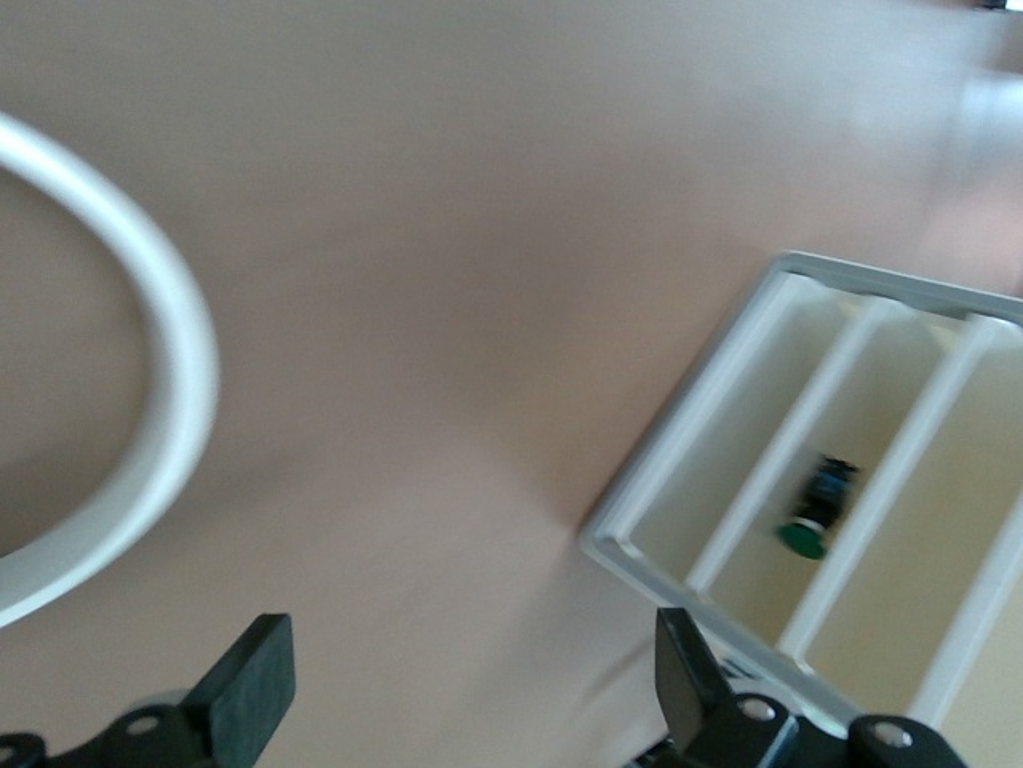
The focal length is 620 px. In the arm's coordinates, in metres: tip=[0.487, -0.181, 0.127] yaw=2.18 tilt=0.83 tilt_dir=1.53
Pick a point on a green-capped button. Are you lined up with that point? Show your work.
Green-capped button: at (808, 514)
Where the gripper would land if lowered vertically: (269, 415)
Error right in the picture ≈ 0.339 m
Error up in the picture ≈ -0.195 m
Picture right, in the arm's axes = (cos(yaw), sin(yaw)) = (cos(2.18), sin(2.18)) = (-0.572, 0.820)
Picture up, in the arm's axes = (-sin(yaw), cos(yaw)) = (-0.820, -0.572)
Move = error right × picture right + error up × picture up = 0.339 × (-0.572, 0.820) + (-0.195) × (-0.820, -0.572) = (-0.034, 0.390) m
Goal = tip + move = (0.487, -0.181) + (-0.034, 0.390) = (0.453, 0.209) m
Distance to move = √((-0.034)² + 0.390²) = 0.391 m
Lined up (within 0.02 m)? 0.391 ≥ 0.02, so no
